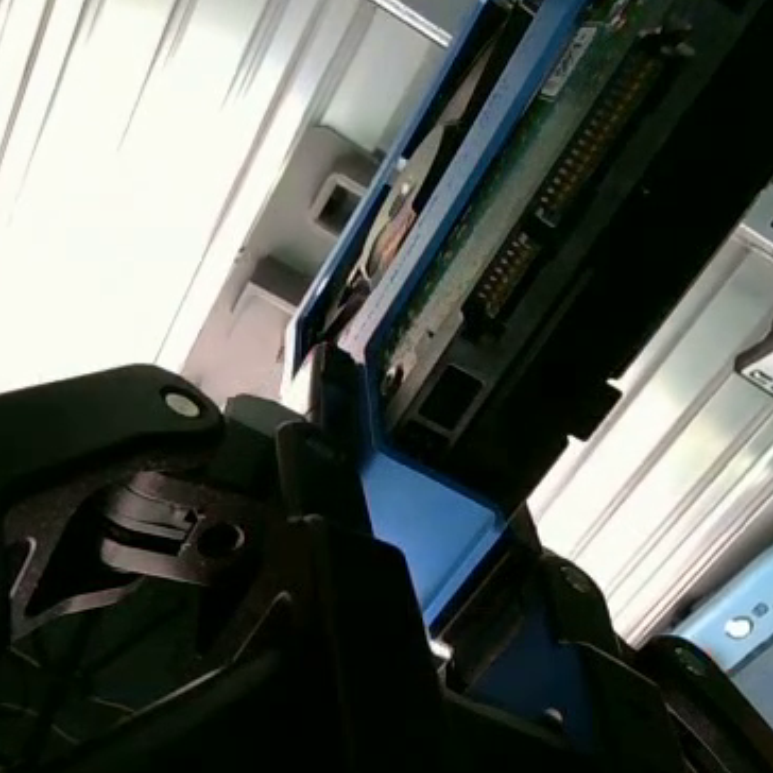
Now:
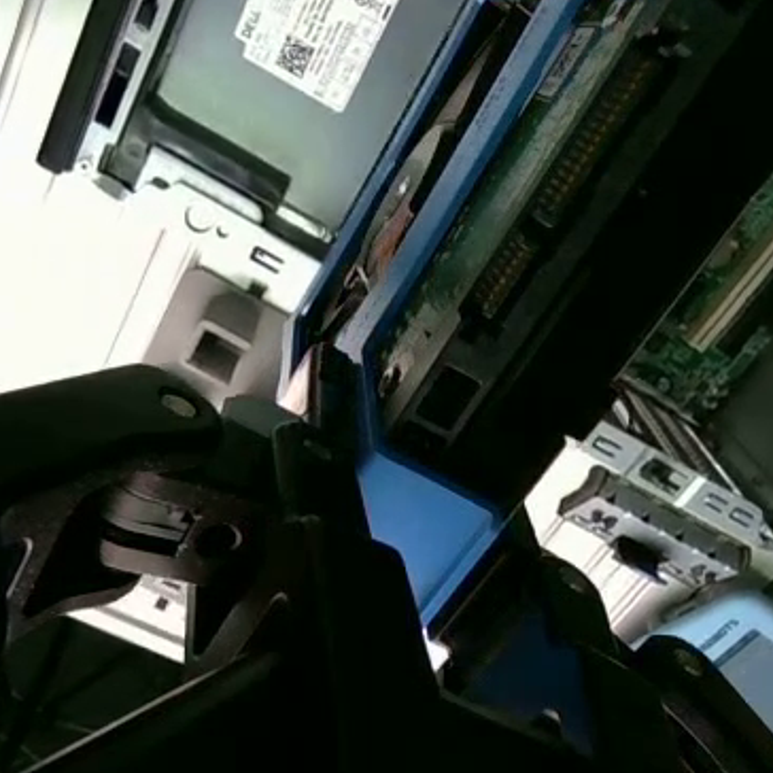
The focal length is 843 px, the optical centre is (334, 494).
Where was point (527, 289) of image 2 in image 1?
moved
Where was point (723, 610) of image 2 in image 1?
out of view
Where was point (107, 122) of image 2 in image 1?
out of view
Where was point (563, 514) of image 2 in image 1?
[741, 372]
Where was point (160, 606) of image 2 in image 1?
hidden
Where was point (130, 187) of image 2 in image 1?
out of view
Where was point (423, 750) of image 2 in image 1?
on the gripper
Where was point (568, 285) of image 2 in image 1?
moved
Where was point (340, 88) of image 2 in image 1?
out of view
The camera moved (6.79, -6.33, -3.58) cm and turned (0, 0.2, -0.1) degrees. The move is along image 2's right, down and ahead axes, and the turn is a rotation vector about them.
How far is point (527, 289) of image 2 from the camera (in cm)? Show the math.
Match in image 1: it moved, so can't triangulate
Estimated depth ≈ 12.6 cm
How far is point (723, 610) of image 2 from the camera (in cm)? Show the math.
Match in image 1: out of view, so can't triangulate
Estimated depth ≈ 53.9 cm
